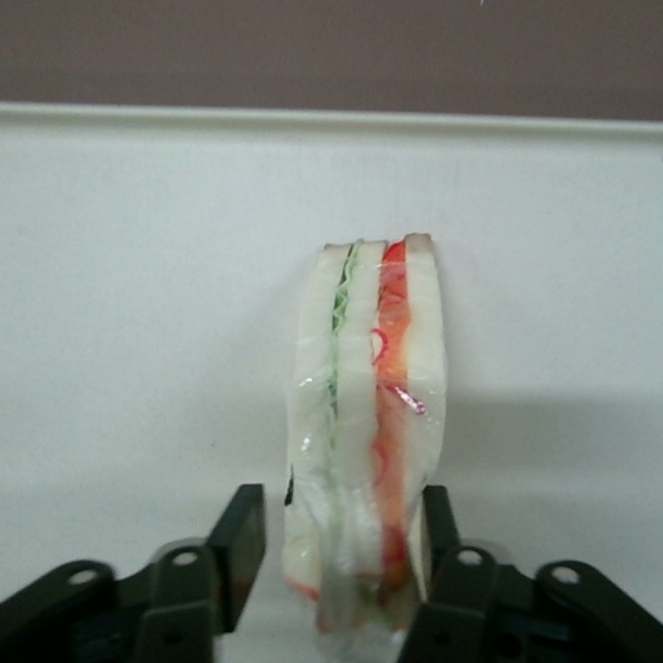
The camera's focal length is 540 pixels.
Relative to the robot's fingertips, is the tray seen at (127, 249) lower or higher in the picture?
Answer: higher
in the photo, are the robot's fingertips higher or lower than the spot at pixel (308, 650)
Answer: higher
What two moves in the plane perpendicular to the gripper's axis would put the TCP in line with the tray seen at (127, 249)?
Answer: 9.6 cm left; 7.9 cm up
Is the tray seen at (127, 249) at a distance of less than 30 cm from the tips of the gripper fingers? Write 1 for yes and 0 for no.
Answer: 1
